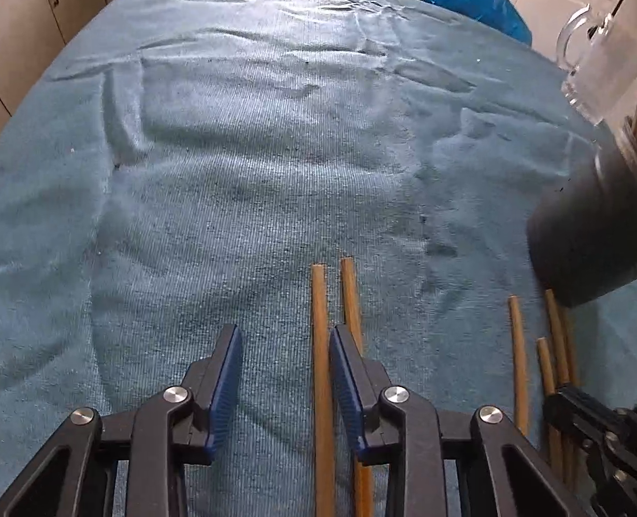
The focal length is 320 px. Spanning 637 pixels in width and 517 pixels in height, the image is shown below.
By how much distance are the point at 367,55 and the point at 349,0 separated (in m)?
0.129

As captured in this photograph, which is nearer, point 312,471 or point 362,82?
point 312,471

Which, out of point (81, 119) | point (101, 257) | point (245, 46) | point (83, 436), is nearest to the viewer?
point (83, 436)

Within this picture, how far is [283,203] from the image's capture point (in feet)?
0.500

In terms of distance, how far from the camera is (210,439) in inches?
2.62

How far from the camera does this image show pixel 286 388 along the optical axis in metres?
0.121

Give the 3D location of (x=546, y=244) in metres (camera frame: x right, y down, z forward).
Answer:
(0.138, -0.008, 0.156)

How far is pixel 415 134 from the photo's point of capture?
0.188 meters

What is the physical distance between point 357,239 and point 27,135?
9.36 inches

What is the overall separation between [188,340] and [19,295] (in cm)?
10.0

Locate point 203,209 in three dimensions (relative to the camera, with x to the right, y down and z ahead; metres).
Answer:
(-0.055, -0.024, 0.144)

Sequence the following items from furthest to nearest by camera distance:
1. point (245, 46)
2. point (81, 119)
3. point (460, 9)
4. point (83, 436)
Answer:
point (460, 9), point (245, 46), point (81, 119), point (83, 436)

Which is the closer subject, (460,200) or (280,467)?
(280,467)

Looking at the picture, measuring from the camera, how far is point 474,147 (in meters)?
0.195

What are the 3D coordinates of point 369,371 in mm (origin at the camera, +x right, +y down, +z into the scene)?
(16, 35, 94)

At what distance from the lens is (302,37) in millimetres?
216

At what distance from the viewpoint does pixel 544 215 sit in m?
0.161

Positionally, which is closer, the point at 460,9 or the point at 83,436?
the point at 83,436

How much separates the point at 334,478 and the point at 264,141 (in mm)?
170

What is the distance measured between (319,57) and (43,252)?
0.224 metres

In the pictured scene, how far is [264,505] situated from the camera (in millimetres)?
100

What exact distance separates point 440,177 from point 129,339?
0.607 ft

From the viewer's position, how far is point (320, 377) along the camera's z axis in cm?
12.3
